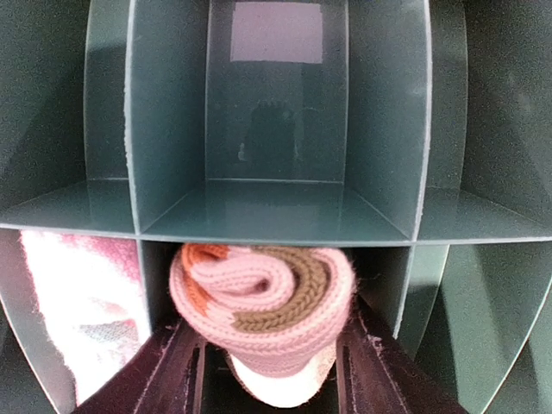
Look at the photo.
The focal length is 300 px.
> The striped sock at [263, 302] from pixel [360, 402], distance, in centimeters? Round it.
4 cm
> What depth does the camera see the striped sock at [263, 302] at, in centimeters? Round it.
6 cm
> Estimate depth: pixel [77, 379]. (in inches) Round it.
3 in
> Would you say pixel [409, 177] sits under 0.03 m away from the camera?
No
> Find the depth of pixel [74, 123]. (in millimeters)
110 mm
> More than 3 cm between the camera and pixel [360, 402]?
Yes
